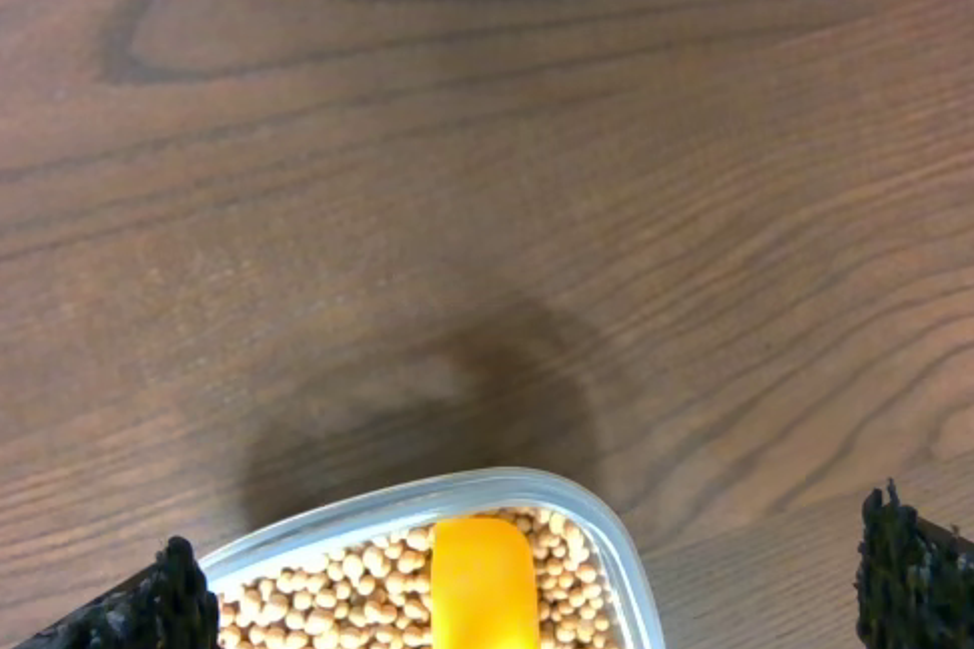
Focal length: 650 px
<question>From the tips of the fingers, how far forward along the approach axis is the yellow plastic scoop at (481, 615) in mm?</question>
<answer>That'd be 66 millimetres.</answer>
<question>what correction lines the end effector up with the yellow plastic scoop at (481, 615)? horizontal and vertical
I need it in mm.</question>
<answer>Shift 9 millimetres left and 76 millimetres down.</answer>
